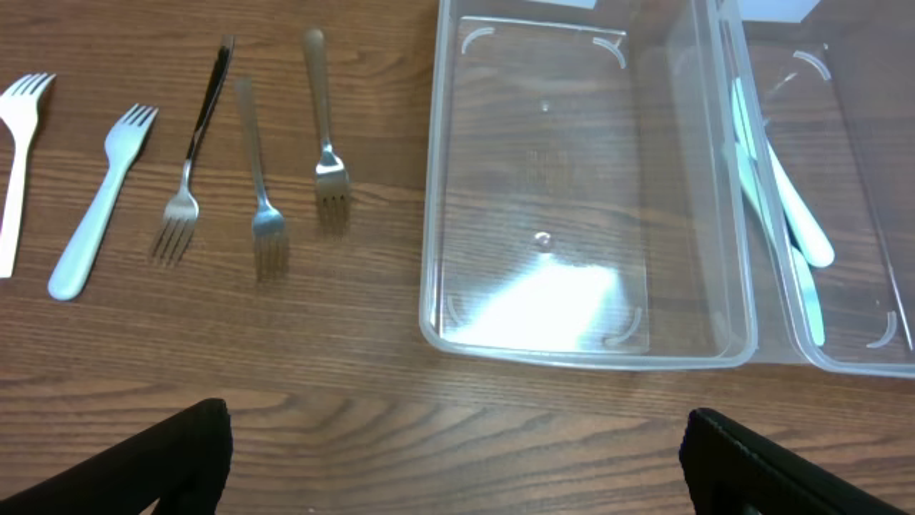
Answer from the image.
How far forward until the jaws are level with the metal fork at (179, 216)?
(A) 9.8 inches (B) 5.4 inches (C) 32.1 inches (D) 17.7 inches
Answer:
(A) 9.8 inches
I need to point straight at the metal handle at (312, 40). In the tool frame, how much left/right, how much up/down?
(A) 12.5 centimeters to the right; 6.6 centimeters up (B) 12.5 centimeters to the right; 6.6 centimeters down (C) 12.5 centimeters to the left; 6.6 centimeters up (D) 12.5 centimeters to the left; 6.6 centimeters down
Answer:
(C) 12.5 centimeters to the left; 6.6 centimeters up
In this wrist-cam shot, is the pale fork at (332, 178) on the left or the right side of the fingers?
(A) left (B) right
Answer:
(A) left
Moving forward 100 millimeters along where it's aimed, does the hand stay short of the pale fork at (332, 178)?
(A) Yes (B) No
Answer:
(A) Yes
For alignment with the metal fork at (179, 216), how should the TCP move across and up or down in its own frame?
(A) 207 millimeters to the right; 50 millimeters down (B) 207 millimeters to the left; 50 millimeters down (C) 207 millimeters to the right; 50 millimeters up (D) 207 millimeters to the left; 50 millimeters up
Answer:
(B) 207 millimeters to the left; 50 millimeters down
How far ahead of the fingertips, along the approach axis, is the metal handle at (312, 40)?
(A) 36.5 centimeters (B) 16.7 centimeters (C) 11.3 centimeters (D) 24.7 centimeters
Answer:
(A) 36.5 centimeters
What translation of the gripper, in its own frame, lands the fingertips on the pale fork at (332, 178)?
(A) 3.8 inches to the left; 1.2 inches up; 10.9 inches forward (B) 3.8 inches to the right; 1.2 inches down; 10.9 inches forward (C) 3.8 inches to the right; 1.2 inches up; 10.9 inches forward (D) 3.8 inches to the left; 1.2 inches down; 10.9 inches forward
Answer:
(D) 3.8 inches to the left; 1.2 inches down; 10.9 inches forward
